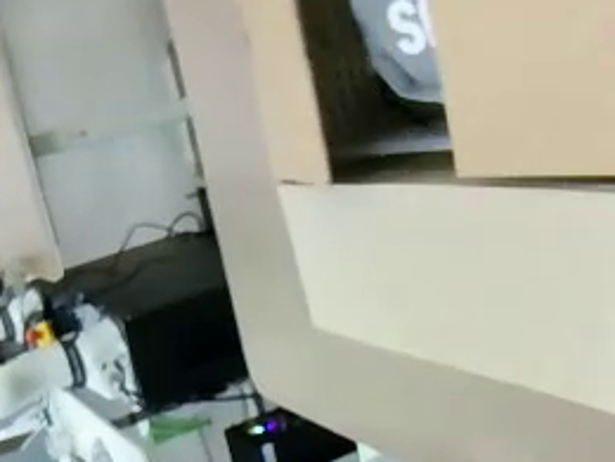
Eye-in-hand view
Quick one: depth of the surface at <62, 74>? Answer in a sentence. The picture puts the surface at <62, 74> at a depth of 158.2 in.
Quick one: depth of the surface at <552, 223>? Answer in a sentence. The picture puts the surface at <552, 223> at a depth of 17.5 in.
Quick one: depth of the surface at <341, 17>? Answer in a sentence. The picture puts the surface at <341, 17> at a depth of 26.4 in.
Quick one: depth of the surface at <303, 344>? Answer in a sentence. The picture puts the surface at <303, 344> at a depth of 37.3 in.
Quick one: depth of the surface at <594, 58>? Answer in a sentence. The picture puts the surface at <594, 58> at a depth of 15.3 in.
